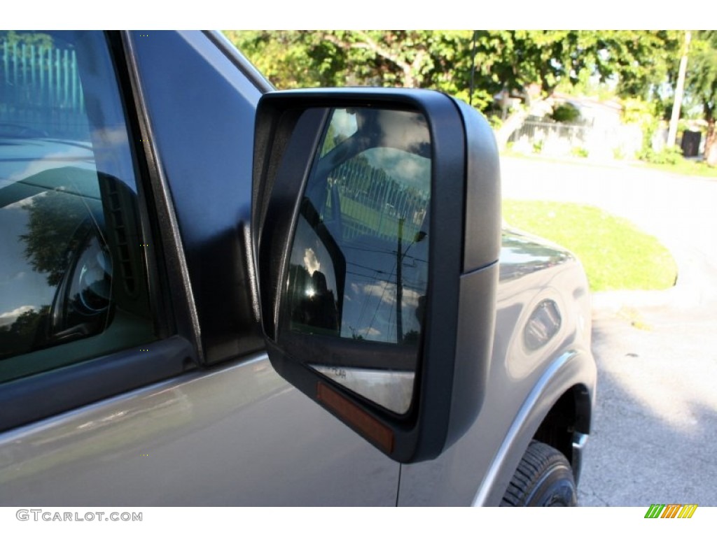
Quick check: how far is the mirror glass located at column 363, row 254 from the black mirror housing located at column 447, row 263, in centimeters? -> roughly 8.5 cm
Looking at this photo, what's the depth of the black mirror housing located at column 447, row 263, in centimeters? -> roughly 79.8 cm
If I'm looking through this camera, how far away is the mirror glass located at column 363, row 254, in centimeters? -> roughly 85.3 cm
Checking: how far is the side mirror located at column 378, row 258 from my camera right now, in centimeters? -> roughly 84.6 cm
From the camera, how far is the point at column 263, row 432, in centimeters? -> roughly 88.4 cm
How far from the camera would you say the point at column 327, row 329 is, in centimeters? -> roughly 86.2 cm
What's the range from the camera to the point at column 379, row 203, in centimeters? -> roughly 84.8 cm
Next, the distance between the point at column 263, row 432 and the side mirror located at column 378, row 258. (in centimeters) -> roughly 18.6 cm
